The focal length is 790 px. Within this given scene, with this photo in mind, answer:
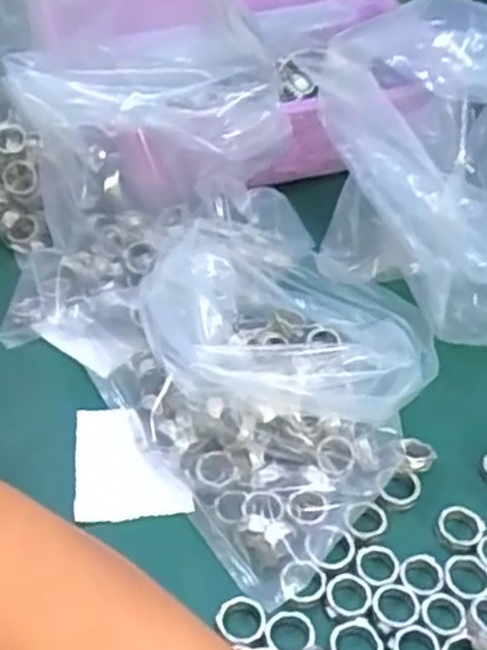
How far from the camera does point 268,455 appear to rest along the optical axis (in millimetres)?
387

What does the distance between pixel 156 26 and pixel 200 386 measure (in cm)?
39.1

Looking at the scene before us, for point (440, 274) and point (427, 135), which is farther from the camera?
point (427, 135)

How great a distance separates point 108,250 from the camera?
0.499 meters

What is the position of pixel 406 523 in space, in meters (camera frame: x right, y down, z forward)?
(0.081, 0.099, 0.388)

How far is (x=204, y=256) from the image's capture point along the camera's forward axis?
424mm

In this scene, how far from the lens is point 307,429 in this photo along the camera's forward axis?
397 mm

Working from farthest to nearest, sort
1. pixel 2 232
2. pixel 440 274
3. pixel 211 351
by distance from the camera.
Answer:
pixel 2 232 → pixel 440 274 → pixel 211 351

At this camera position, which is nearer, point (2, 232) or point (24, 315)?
point (24, 315)

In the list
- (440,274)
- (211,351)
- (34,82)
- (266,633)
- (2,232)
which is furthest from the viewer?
(2,232)

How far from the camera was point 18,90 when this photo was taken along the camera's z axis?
0.448 metres

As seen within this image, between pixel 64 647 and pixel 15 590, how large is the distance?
0.022 metres

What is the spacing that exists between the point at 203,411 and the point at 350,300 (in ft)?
0.405

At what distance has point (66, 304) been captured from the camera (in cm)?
47.5

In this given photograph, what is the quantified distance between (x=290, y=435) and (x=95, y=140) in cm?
18.9

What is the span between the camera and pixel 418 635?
0.338 meters

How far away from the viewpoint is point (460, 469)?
0.415 m

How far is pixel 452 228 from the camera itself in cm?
47.1

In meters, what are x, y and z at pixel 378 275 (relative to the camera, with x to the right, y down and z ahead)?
(0.090, -0.033, 0.529)

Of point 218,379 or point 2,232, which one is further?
point 2,232

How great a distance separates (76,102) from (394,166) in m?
0.182

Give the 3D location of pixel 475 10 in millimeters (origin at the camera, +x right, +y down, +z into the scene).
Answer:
(141, -191, 484)

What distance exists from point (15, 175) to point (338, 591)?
1.092ft
